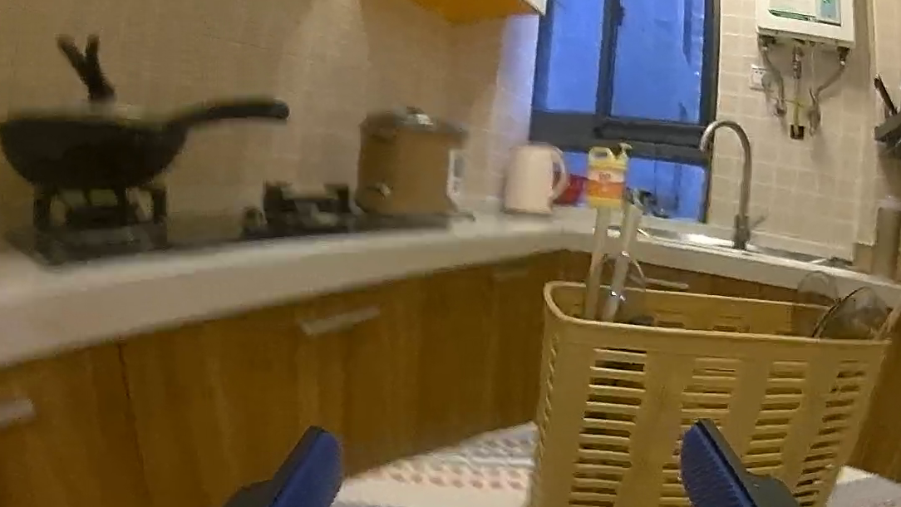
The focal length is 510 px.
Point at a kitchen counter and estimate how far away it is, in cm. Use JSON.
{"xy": [198, 280], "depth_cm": 41.8}
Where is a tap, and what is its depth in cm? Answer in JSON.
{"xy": [745, 188], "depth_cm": 143.0}
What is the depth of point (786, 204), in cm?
152.0
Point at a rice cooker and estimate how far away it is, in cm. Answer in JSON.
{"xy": [406, 164], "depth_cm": 113.0}
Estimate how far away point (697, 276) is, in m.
1.14
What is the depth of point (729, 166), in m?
1.59
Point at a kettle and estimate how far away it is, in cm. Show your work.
Position in the image: (534, 176)
Endpoints: (504, 175), (567, 184)
Span in pixels = √((567 - 504)² + (184 - 175)²) = 64 px
Physical span ≈ 21.1 cm
Distance = focal length × physical span / span in pixels = 510 × 21.1 / 64 = 168.1 cm
